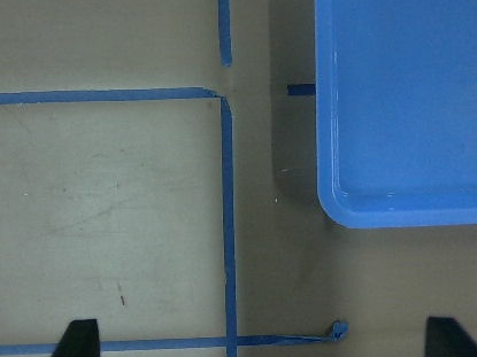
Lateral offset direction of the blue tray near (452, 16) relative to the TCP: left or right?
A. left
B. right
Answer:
B
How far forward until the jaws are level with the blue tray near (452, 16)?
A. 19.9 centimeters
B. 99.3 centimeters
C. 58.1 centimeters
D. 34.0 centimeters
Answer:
D
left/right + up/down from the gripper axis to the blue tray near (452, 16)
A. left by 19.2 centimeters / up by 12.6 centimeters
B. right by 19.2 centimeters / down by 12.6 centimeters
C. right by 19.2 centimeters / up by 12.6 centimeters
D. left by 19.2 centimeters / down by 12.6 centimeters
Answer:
C
